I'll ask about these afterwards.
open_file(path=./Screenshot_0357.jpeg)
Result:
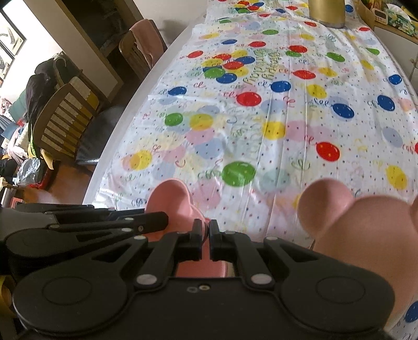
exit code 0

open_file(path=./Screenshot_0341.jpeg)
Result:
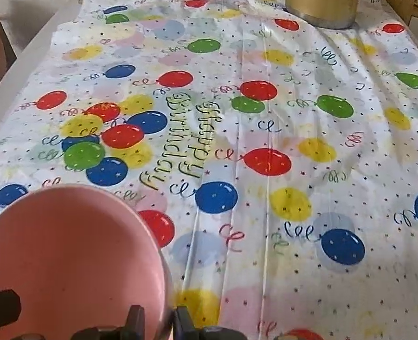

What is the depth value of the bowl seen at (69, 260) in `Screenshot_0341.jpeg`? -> 16.5 centimeters
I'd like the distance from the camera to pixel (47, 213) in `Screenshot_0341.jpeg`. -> 15.6 centimeters
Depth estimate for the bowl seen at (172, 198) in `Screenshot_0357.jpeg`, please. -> 17.8 centimeters
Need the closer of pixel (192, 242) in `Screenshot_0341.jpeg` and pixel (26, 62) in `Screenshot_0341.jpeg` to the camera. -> Pixel (192, 242) in `Screenshot_0341.jpeg`
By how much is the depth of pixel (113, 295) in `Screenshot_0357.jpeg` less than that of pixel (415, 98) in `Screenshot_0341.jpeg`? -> 41.7 centimeters
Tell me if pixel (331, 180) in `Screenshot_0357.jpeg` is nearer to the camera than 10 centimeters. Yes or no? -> No
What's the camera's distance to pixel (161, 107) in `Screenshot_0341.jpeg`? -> 44.8 centimeters
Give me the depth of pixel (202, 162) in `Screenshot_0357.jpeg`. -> 33.2 centimeters
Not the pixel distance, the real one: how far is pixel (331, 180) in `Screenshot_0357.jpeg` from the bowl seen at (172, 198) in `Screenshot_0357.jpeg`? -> 18.0 centimeters
